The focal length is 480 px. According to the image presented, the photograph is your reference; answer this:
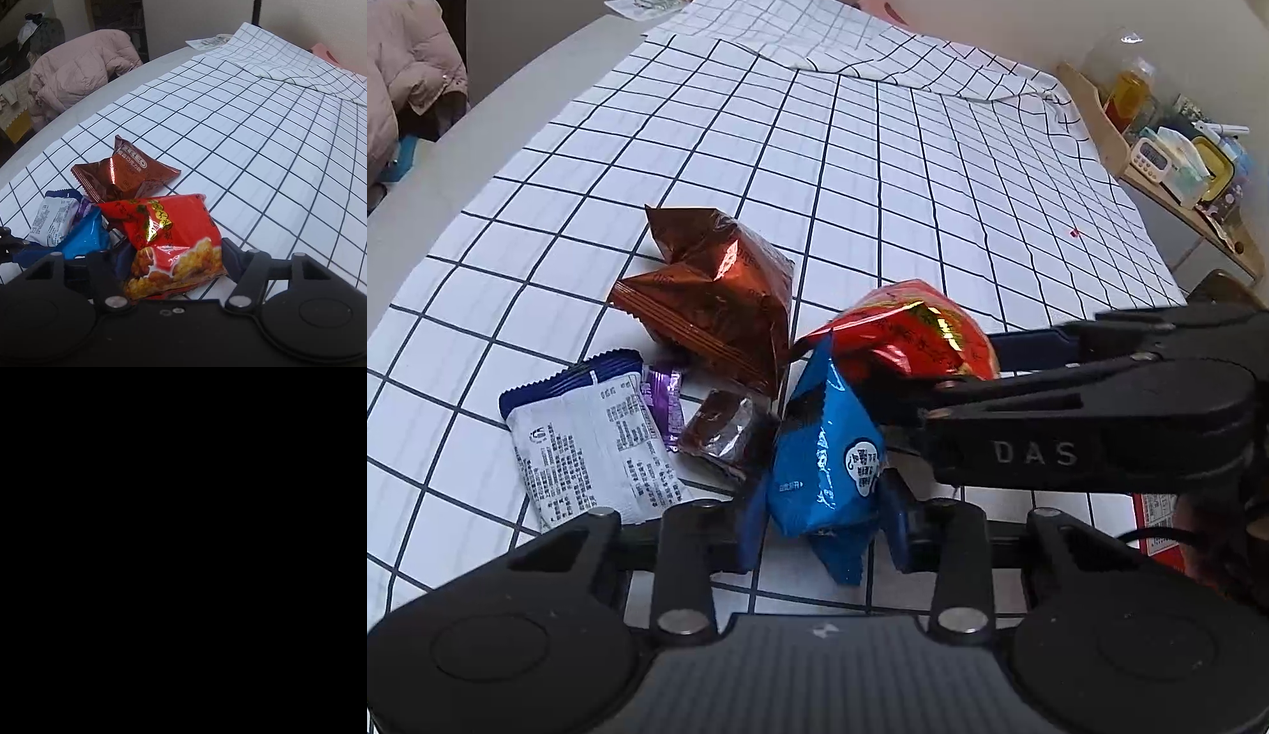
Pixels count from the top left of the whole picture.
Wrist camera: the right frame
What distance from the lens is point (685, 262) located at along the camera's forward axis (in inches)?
7.62

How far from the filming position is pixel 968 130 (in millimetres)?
514

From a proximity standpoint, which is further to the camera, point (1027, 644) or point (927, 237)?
point (927, 237)

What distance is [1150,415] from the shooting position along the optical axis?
0.273 ft

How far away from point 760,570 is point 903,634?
0.428 ft

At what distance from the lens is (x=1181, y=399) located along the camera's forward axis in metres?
0.09

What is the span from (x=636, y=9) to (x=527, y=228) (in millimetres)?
475

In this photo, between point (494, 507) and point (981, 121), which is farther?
point (981, 121)

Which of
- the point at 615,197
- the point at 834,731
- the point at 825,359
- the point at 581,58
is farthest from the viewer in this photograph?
the point at 581,58

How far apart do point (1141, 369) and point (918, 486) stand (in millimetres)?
130

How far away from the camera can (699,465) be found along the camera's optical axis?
0.632 ft

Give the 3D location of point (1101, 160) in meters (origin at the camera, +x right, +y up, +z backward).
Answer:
(0.479, 0.351, -0.652)

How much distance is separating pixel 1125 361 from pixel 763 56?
507mm

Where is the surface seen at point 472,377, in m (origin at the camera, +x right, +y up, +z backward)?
(-0.157, -0.005, -0.176)

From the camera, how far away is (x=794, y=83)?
0.44 metres

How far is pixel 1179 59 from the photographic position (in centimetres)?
68.3

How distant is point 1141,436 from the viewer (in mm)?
85
